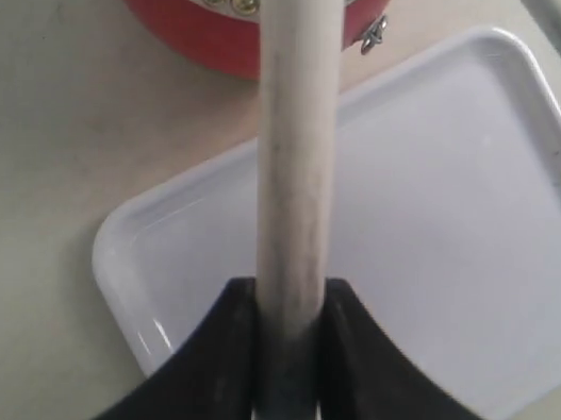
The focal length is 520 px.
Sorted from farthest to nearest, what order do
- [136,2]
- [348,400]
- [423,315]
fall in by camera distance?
[423,315]
[136,2]
[348,400]

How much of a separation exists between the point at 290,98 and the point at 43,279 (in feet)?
0.726

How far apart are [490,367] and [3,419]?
0.247m

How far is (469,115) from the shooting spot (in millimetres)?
287

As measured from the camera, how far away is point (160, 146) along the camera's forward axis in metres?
0.267

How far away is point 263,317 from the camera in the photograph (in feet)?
0.317

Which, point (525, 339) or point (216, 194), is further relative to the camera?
point (525, 339)

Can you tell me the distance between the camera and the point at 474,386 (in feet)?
0.948

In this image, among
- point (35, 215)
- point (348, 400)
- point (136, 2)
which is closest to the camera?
point (348, 400)

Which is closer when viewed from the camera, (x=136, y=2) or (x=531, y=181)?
(x=136, y=2)

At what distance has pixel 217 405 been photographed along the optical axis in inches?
2.79

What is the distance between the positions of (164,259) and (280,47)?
0.203m

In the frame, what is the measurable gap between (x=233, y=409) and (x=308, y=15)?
2.25 inches

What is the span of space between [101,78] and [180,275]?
10.8cm

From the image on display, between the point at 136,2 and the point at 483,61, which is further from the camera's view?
the point at 483,61

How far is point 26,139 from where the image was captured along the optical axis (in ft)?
0.851

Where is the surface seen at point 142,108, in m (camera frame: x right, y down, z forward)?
(-0.071, -0.052, 0.266)

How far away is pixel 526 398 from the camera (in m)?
0.291

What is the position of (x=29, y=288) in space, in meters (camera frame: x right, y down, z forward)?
(-0.122, 0.038, 0.261)

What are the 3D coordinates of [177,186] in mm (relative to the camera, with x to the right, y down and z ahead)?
(-51, -12, 261)

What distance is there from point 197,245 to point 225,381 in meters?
0.195

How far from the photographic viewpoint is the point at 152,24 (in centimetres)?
21.3

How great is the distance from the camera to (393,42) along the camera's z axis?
0.926 feet
